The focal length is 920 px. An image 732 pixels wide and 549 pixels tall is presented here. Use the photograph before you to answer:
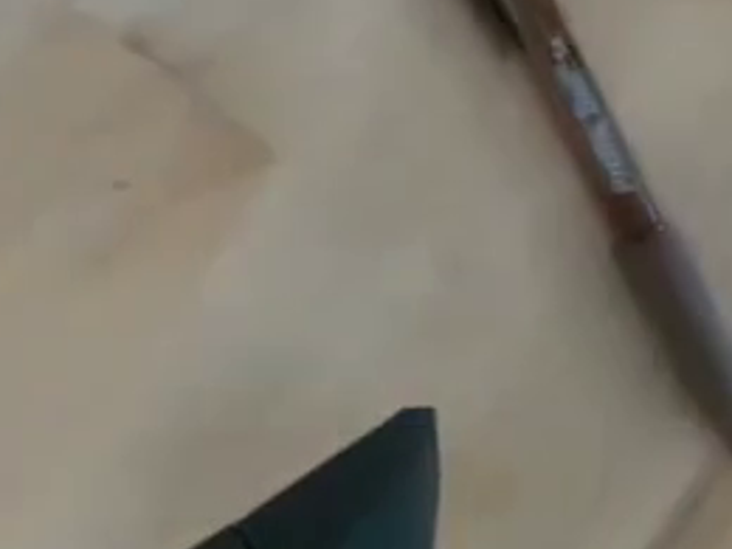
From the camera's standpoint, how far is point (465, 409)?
0.495 ft

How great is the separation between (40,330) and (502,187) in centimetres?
7.8

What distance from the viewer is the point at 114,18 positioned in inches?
6.44

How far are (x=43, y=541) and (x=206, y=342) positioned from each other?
4.0cm

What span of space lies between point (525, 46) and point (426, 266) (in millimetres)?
41

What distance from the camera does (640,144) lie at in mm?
151

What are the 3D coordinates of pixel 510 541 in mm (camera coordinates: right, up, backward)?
(24, -44, -148)

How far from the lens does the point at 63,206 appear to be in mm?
162

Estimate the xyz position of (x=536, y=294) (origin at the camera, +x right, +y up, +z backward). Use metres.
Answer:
(0.029, -0.003, -0.151)

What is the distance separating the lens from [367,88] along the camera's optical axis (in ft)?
0.517

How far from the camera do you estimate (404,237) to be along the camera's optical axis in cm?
15.5

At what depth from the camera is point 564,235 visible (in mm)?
152

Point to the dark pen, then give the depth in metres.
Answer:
(578, 108), 0.152 metres

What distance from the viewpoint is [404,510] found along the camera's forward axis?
0.087 meters

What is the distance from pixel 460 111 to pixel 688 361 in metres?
0.057
